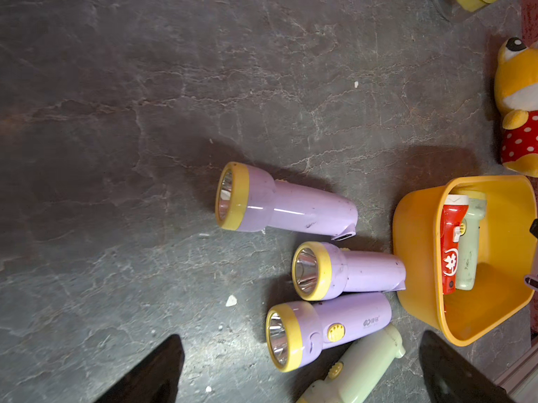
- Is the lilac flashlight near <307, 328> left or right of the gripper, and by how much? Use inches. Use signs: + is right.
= 0.2
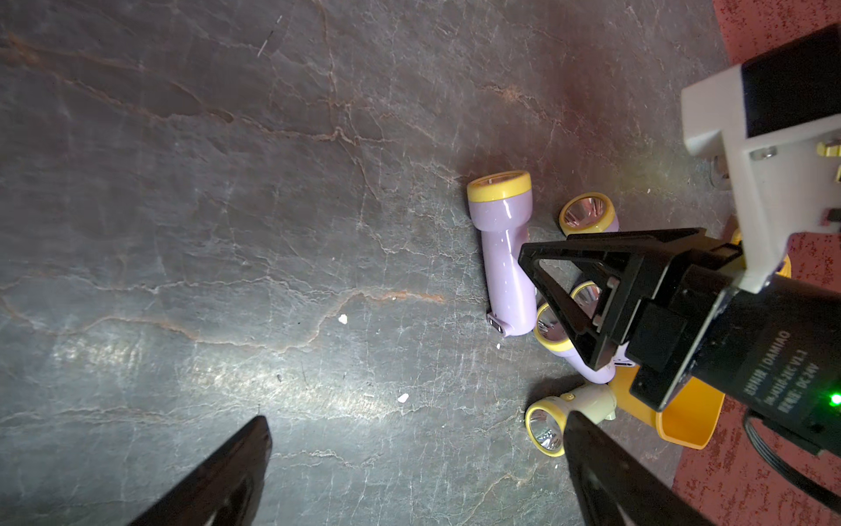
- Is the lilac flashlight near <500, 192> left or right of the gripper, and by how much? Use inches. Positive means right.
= 2.2
